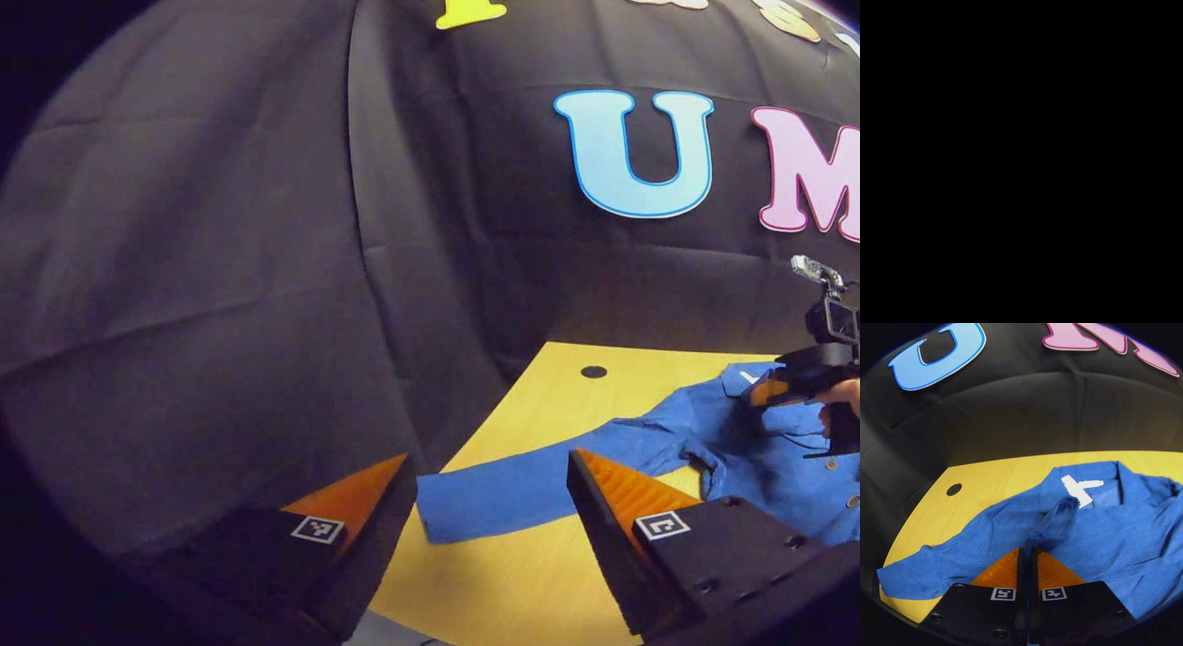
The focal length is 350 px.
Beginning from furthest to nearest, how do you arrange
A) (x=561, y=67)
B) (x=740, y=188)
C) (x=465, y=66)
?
(x=465, y=66)
(x=561, y=67)
(x=740, y=188)

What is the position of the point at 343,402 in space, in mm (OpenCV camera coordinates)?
(-200, 204, 738)

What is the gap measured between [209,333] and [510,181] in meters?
0.718

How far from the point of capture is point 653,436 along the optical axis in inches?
15.02

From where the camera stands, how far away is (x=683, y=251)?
52.9 cm

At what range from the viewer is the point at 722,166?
401 mm

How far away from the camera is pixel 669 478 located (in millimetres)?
300

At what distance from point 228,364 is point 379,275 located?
0.397 metres

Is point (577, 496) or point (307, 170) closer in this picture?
point (577, 496)

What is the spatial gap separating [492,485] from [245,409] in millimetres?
504

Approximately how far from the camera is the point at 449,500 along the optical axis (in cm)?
36.2

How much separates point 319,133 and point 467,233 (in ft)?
1.483

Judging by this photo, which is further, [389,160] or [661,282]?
[389,160]

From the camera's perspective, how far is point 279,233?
631 millimetres

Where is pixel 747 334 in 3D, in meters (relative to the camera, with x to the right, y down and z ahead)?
(0.692, 0.040, 0.504)

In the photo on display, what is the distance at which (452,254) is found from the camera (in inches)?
32.02

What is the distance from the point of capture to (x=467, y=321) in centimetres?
87.7

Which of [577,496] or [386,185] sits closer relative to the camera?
[577,496]

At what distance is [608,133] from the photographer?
1.629 feet

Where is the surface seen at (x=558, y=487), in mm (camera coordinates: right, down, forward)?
(145, 230, 346)

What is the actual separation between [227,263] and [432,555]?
2.080ft

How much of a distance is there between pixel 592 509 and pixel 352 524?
0.264ft

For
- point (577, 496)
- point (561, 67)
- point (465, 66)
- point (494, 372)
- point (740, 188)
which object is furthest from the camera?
point (494, 372)
